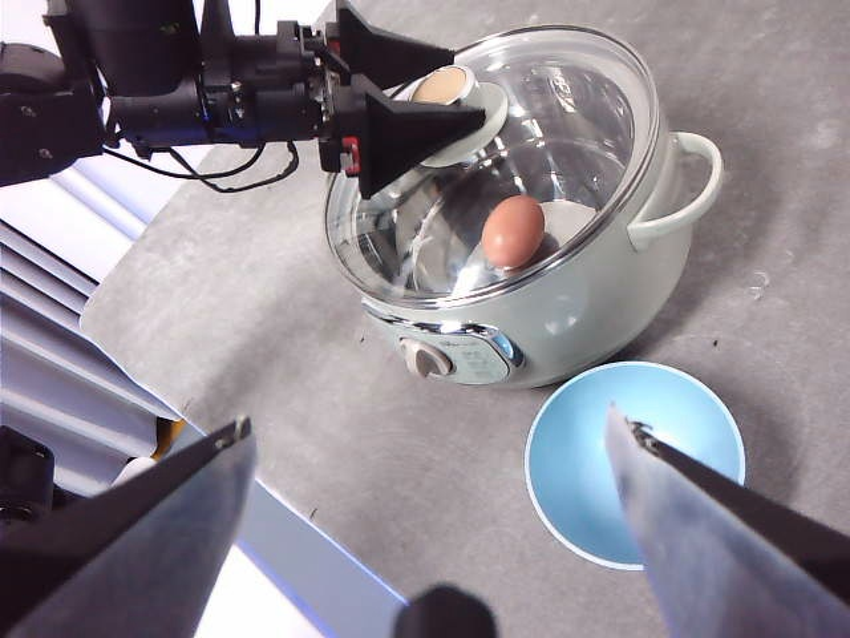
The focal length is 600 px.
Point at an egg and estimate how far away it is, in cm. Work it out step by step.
Position in the image: (514, 230)
Endpoints: (497, 266), (531, 198)
Size in the image = √((531 - 497)² + (266 - 198)²) = 76 px
True size ≈ 5.4 cm
Distance from the camera = focal length · true size / size in the image = 600 · 5.4 / 76 = 42.6 cm
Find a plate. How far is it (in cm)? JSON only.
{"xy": [578, 459], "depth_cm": 38.1}
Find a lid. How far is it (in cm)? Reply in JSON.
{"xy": [498, 160], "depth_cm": 46.9}
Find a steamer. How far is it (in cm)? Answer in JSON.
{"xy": [531, 306], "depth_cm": 33.9}
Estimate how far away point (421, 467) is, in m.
0.46
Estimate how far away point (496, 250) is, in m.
0.42
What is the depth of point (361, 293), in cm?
38.8
